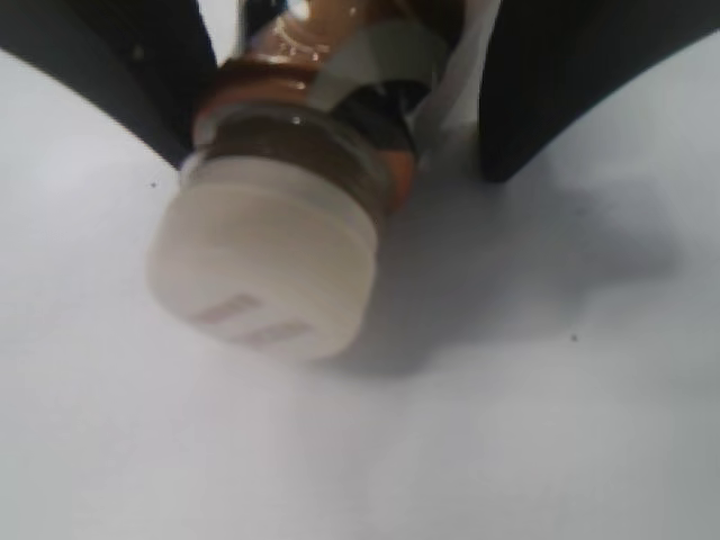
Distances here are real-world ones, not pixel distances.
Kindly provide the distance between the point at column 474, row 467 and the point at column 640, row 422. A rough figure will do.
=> 3 cm
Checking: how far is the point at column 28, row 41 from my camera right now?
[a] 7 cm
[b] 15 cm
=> a
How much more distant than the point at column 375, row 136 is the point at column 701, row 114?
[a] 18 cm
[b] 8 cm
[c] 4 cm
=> c
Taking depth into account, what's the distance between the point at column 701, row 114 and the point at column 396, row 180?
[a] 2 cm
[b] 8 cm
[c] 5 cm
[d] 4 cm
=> b
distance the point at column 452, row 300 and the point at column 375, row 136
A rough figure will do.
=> 4 cm
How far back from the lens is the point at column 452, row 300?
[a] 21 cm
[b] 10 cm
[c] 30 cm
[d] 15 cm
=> b
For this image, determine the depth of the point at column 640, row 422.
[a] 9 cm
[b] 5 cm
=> a
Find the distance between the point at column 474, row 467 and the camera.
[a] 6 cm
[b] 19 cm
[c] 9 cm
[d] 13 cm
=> c
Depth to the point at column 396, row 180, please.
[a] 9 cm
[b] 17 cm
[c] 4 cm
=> a
